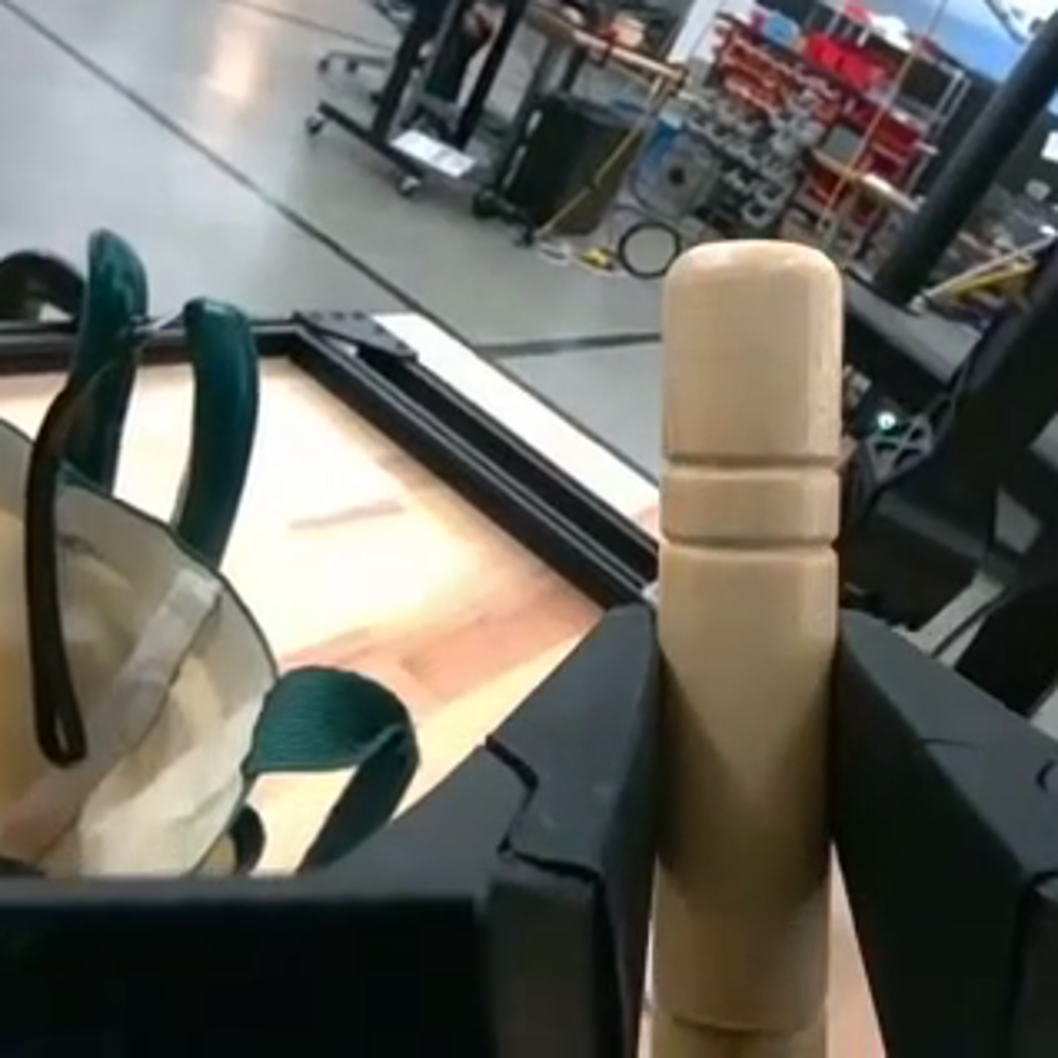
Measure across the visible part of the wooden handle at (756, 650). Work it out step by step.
Actual size: about 1.5 cm
Edge pixels: (665, 649), (831, 652)
Size in pixels = sqrt((831 - 665)^2 + (652 - 649)^2) = 166 px
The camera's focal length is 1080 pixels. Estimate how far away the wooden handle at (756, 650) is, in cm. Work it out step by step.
Distance = focal length * actual size / size in pixels = 1080 * 1.5 / 166 = 9.8 cm
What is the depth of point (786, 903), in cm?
9.6
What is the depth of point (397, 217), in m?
3.877
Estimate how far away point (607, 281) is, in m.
4.466
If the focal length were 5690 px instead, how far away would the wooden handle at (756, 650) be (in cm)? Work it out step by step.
Distance = focal length * actual size / size in pixels = 5690 * 1.5 / 166 = 51.4 cm
